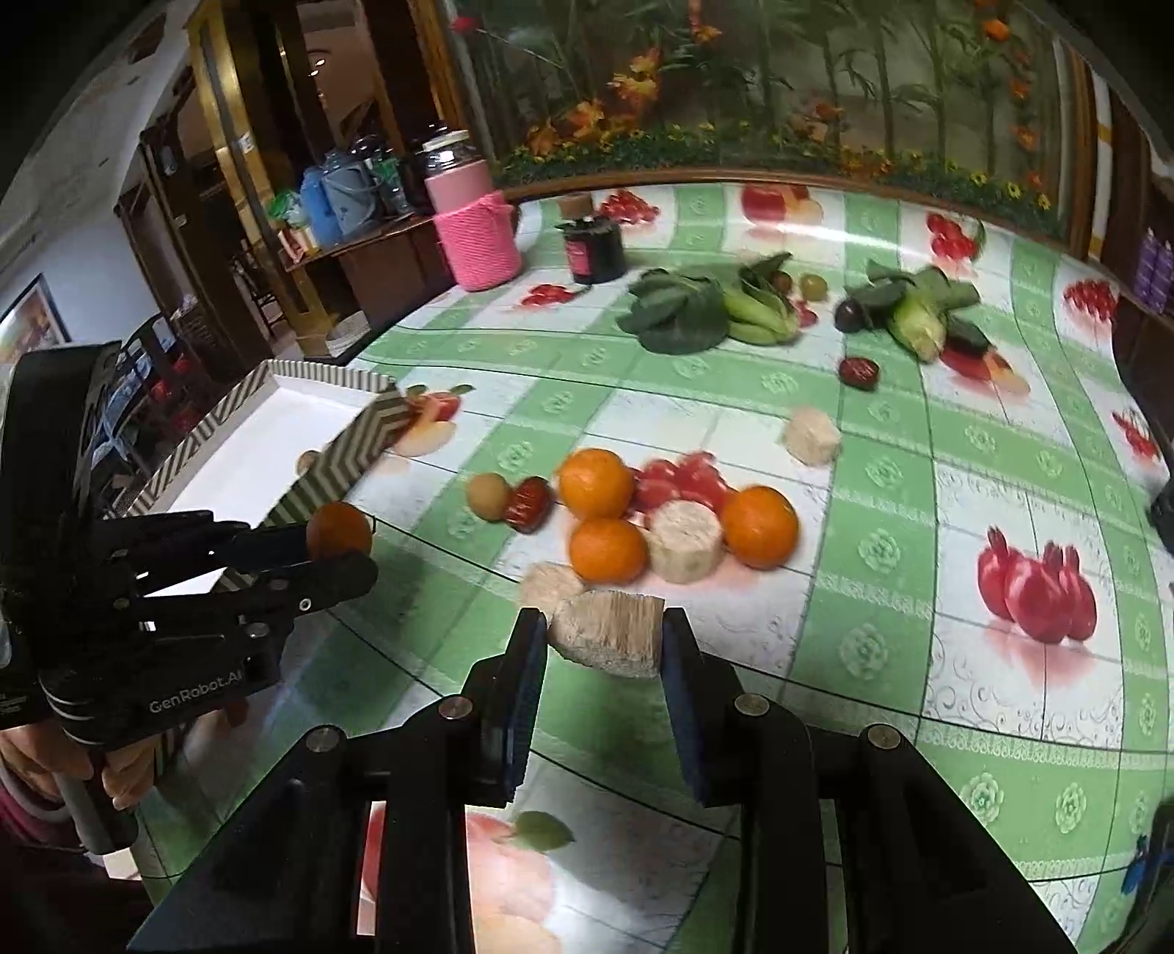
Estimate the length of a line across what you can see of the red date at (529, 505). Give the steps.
Real size ~ 2.8 cm
Endpoints: (516, 529), (544, 479)
Apparent size = sqrt((544 - 516)**2 + (529 - 479)**2) = 57 px
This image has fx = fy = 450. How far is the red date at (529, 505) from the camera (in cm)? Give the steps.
Distance from the camera = focal length * real size / apparent size = 450 * 2.8 / 57 = 22.1 cm
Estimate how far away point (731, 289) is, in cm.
28.4
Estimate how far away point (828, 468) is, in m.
0.204
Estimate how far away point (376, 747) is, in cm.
6.7
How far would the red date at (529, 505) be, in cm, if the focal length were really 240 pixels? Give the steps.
Distance from the camera = focal length * real size / apparent size = 240 * 2.8 / 57 = 11.8 cm
